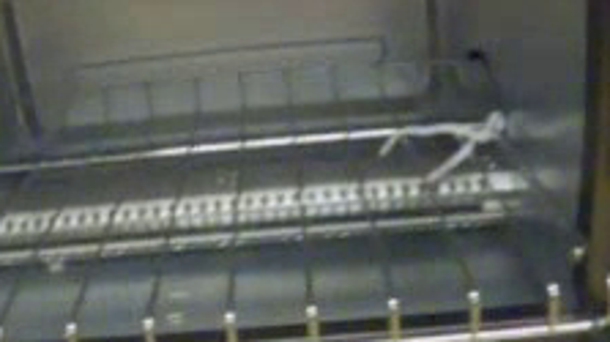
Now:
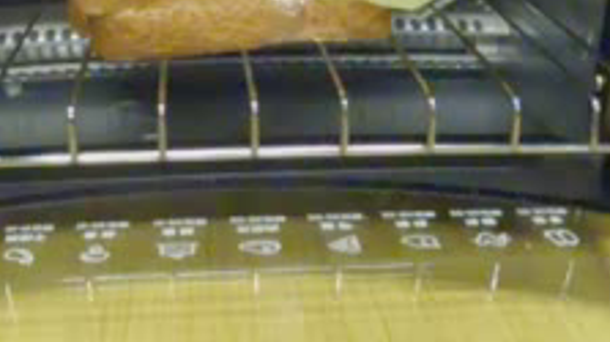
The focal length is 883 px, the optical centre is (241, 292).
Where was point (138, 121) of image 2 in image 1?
[145, 318]
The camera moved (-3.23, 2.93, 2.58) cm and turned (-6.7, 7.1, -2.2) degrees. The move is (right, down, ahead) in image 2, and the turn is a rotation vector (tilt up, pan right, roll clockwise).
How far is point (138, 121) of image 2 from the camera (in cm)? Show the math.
Match in image 1: (145, 318)
Lens distortion: too large to triangulate
Depth ≈ 25.4 cm
